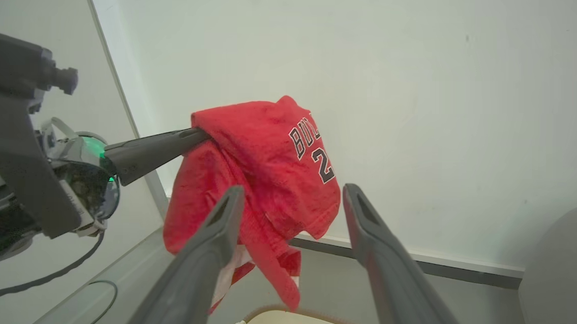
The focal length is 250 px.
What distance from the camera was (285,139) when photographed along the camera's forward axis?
21.3 cm

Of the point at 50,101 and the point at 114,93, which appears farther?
the point at 114,93

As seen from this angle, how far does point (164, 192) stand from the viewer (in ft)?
3.018

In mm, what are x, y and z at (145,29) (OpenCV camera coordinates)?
(-442, -408, 814)

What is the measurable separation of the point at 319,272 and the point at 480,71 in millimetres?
634

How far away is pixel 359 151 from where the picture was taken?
2.059 ft

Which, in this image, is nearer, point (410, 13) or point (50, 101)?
point (410, 13)

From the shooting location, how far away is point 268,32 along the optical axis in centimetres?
63.0

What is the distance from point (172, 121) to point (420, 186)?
2.690 feet

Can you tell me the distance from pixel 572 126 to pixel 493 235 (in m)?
0.280

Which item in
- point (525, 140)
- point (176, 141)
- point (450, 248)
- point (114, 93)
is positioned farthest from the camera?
point (114, 93)

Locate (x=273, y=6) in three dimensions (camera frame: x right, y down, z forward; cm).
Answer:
(-3.4, -35.7, 60.3)

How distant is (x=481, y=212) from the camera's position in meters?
0.540

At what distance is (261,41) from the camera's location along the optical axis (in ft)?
2.128

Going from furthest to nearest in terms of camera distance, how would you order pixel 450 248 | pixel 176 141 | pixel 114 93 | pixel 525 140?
pixel 114 93
pixel 450 248
pixel 525 140
pixel 176 141

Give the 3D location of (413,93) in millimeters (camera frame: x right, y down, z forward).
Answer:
(266, -146, 526)

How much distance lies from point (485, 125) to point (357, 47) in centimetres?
30.9

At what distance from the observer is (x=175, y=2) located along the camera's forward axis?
2.380ft

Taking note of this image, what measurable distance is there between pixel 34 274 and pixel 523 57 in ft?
4.024

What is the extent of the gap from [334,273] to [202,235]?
0.712 m

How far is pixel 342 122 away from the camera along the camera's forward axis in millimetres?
623

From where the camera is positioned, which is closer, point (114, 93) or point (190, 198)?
point (190, 198)

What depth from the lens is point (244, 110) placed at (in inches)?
8.82
